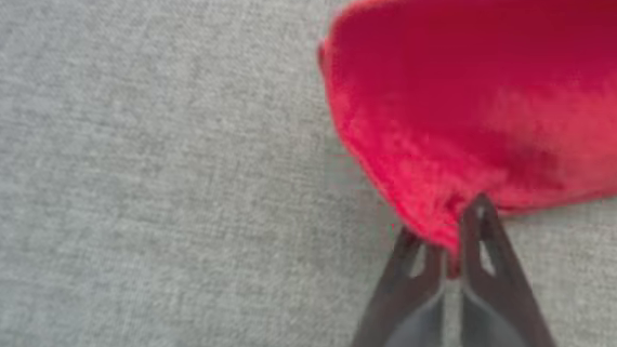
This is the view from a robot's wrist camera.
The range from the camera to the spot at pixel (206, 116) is 12cm.
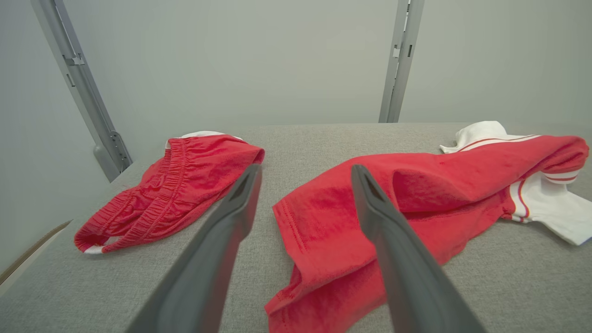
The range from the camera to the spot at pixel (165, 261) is 22cm.
